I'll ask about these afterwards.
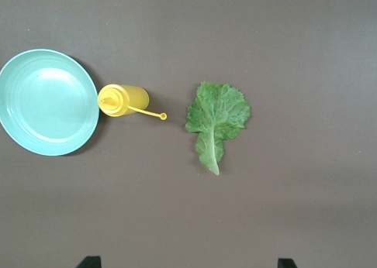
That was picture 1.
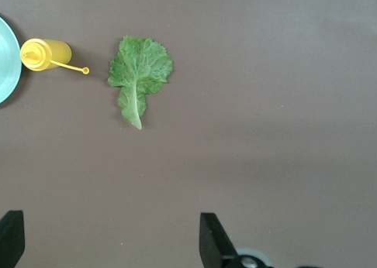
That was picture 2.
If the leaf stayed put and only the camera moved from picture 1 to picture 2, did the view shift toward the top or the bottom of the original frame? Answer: the bottom
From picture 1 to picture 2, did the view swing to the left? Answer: no
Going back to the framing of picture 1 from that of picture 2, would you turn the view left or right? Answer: left
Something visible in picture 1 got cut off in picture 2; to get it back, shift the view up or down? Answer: up
